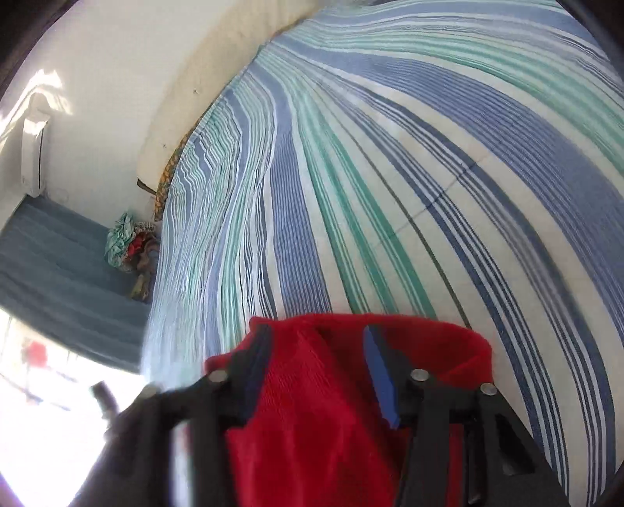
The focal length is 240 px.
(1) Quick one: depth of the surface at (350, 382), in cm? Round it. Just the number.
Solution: 12
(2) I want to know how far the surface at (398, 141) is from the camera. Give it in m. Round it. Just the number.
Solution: 0.17
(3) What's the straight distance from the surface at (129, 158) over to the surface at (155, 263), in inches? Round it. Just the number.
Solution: 40
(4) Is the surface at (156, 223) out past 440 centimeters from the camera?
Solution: No.
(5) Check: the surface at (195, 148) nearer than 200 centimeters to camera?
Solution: Yes.
